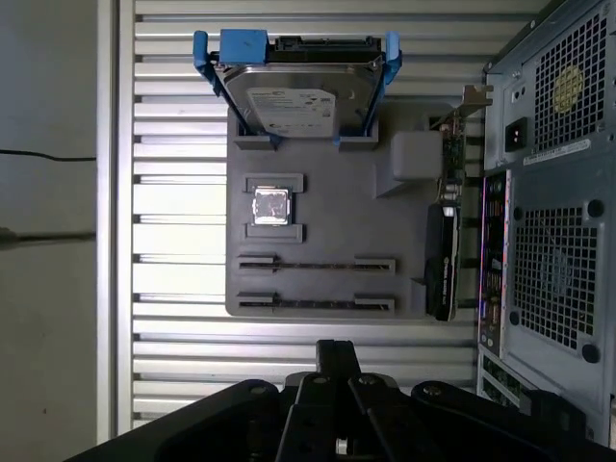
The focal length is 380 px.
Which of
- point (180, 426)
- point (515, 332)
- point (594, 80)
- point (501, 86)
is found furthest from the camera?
point (501, 86)

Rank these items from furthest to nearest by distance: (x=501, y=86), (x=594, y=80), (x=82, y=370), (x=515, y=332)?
1. (x=82, y=370)
2. (x=501, y=86)
3. (x=515, y=332)
4. (x=594, y=80)

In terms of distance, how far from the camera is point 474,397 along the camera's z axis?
10.5 centimetres

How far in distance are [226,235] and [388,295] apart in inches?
6.48

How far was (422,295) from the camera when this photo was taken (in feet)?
1.107

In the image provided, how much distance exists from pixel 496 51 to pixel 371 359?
32.1 centimetres

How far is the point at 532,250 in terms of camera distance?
10.77 inches

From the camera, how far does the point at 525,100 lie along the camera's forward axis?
315 mm

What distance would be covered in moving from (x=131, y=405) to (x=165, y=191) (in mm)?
219

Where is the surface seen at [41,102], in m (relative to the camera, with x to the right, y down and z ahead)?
(-0.864, -0.429, 1.218)

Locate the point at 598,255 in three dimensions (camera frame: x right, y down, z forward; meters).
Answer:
(0.162, 0.011, 0.210)

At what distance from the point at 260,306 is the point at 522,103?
11.28 inches

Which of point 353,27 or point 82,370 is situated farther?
point 82,370

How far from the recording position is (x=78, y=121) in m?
1.211

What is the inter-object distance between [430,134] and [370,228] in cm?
14.8

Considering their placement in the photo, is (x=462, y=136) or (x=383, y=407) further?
(x=462, y=136)

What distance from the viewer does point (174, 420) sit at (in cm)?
9.4

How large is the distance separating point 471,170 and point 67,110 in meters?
1.305

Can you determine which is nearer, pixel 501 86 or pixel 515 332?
pixel 515 332

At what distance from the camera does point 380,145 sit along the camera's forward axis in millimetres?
360

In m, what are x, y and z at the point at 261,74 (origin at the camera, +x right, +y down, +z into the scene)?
(-0.028, -0.095, 0.224)

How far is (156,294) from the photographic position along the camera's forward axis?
378mm

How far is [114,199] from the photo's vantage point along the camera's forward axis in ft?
1.249
